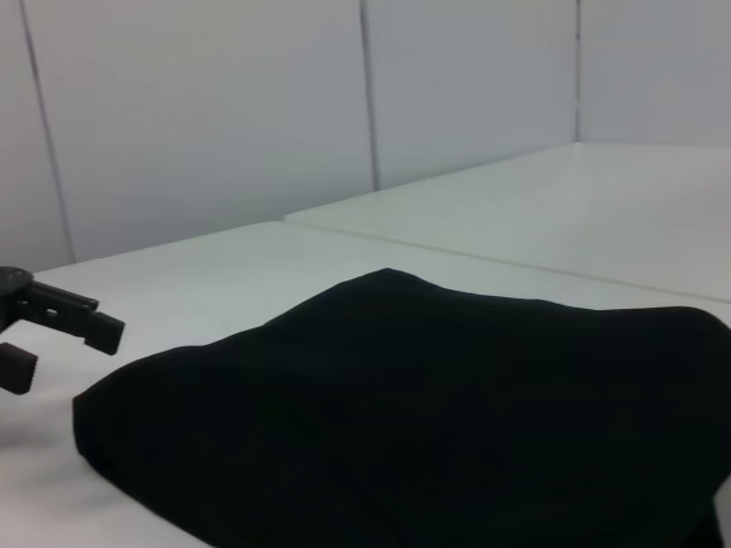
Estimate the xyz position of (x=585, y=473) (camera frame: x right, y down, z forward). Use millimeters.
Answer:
(91, 83, 327)

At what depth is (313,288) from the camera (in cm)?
64.8

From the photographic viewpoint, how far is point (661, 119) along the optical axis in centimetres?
116.0

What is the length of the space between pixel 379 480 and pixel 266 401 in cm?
10.7

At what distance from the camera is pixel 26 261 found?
2.815ft

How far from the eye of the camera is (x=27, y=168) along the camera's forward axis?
84.1cm

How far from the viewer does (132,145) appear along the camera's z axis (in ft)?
2.931

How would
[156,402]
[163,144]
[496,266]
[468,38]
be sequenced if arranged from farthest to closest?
[468,38] → [163,144] → [496,266] → [156,402]

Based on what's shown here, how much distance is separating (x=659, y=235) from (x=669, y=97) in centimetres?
51.8

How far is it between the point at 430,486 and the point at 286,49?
2.442 ft

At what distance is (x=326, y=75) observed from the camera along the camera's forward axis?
100.5 centimetres

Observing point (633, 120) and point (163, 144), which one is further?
point (633, 120)

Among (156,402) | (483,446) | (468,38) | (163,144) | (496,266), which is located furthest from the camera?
(468,38)

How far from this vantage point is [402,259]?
2.336 ft

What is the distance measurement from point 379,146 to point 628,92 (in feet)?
1.331

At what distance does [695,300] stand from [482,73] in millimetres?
687

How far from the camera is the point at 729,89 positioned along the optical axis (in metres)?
1.061

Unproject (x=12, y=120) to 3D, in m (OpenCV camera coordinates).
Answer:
(-0.371, -0.161, 0.825)

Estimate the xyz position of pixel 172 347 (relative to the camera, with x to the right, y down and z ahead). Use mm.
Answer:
(-134, 51, 543)

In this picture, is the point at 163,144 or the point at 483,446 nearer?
the point at 483,446

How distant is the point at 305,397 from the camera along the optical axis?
429mm

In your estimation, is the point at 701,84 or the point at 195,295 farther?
the point at 701,84

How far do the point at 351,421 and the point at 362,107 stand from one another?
70.9cm
